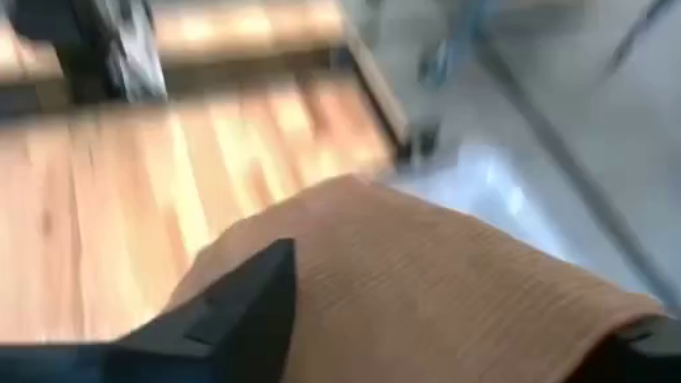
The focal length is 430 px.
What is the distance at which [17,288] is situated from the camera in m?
0.443

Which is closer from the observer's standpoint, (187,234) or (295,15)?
(187,234)

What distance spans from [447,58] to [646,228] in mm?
1044

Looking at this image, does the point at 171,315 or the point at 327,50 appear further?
the point at 327,50

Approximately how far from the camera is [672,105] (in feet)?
6.915

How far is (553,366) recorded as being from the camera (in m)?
0.069

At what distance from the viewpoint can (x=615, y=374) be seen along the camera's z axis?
2.38 inches

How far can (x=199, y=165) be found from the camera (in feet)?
1.834

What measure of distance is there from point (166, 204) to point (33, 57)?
0.308m

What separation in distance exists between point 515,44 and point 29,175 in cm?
218.7

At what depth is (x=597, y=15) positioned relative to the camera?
2438mm

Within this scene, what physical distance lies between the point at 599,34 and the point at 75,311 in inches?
108.09

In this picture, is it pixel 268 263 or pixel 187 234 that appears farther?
pixel 187 234

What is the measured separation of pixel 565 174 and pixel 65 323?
1.785m

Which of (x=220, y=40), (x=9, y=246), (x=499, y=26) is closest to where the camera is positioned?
(x=9, y=246)

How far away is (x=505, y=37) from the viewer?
216.0 cm

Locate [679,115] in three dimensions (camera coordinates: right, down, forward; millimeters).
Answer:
(1691, -381, 2077)

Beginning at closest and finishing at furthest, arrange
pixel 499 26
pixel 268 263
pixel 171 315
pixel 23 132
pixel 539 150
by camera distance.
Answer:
1. pixel 171 315
2. pixel 268 263
3. pixel 23 132
4. pixel 539 150
5. pixel 499 26

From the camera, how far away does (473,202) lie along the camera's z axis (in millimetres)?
405

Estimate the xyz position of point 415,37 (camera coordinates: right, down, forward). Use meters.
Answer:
(0.358, -0.734, 2.025)

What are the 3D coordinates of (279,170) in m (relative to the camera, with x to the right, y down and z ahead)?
(-0.081, -0.028, 0.576)

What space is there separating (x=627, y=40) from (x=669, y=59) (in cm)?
35.5

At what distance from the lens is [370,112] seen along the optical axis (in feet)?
2.173
